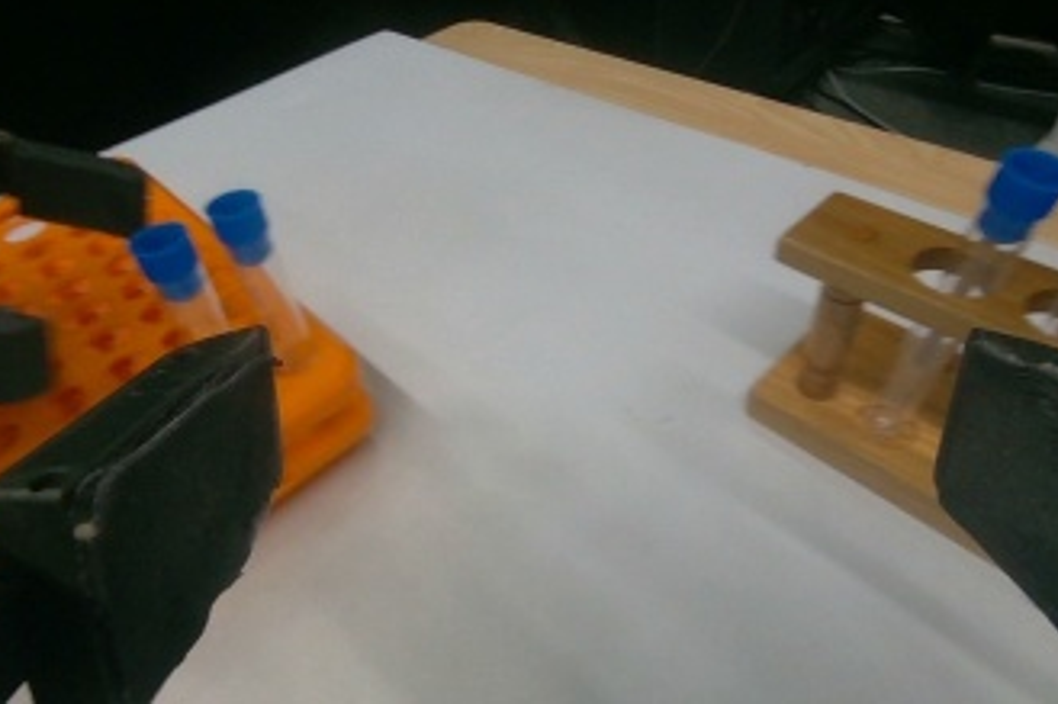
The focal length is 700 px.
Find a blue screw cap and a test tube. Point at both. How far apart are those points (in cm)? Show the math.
Blue screw cap: pixel (159, 245), depth: about 19.2 cm
Test tube: pixel (236, 213), depth: about 20.4 cm
Gap in the image plane: about 2.0 cm
Depth gap = 20.4 - 19.2 = 1.2 cm
Distance = sqrt(gap in the image plane^2 + depth gap^2) = sqrt(2.0^2 + 1.2^2) = 2.3 cm
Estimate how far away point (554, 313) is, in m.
0.325
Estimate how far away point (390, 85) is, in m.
0.530
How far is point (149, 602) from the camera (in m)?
0.063
